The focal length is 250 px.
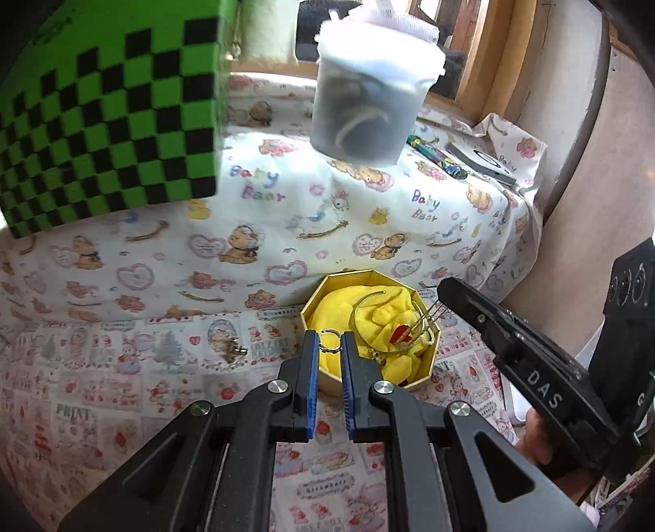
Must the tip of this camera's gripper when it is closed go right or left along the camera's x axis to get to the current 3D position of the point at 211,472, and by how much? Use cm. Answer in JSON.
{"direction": "left", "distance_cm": 3.3}

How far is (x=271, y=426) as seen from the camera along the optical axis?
6.5 cm

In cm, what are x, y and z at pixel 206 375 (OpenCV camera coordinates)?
(-10.0, 8.6, 18.2)

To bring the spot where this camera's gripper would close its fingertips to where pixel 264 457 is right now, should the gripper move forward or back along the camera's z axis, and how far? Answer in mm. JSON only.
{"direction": "back", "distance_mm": 81}

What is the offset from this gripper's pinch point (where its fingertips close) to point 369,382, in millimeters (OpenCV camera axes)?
(16, 4, -47)

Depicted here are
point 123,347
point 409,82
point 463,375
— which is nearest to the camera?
point 409,82

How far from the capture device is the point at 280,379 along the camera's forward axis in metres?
0.082

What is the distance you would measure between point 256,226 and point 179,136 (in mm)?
87

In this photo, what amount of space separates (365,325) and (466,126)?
29.5cm

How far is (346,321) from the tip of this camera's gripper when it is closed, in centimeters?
10.1

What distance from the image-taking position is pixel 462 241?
0.238 m

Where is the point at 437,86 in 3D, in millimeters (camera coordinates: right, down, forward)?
(177, -298, 287)

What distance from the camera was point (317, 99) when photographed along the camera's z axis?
15.2 centimetres

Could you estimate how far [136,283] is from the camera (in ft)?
0.545

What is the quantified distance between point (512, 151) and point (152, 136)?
1.279 feet

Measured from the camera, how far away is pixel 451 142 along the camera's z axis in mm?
252

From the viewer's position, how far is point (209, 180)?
10.9cm

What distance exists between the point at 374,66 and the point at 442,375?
0.857 feet

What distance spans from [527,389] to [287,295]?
20.6 centimetres

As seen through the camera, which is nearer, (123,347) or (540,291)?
(123,347)

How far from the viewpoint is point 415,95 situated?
13.1 centimetres

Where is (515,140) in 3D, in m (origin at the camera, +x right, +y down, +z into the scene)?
(0.259, -0.182, 0.235)

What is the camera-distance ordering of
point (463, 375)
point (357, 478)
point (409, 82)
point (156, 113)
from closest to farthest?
point (156, 113), point (409, 82), point (357, 478), point (463, 375)

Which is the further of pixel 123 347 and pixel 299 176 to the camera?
pixel 123 347

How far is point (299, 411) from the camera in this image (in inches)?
2.83

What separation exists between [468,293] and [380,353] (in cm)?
10.3

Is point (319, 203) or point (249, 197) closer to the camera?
point (249, 197)
